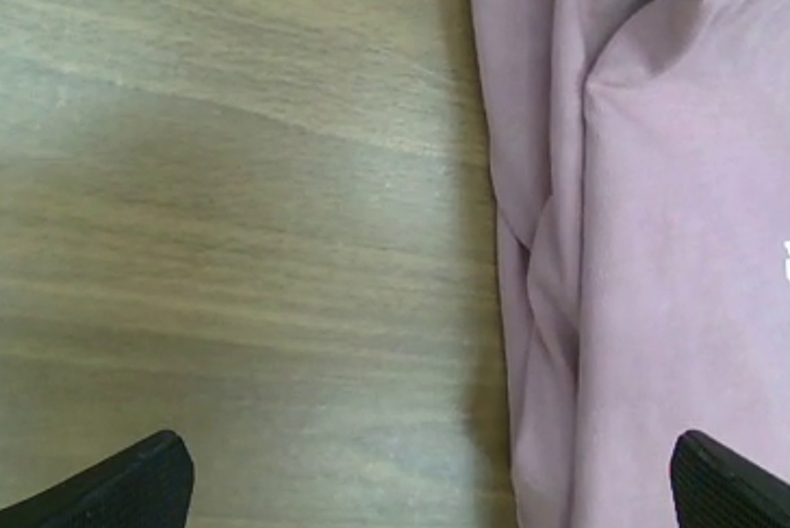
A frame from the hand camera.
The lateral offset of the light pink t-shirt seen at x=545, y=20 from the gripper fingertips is 2.8cm to the right.
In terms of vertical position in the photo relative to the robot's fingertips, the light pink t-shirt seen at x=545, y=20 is further up.
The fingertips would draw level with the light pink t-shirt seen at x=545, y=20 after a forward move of 12.6cm.
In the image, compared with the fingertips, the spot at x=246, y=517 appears lower.
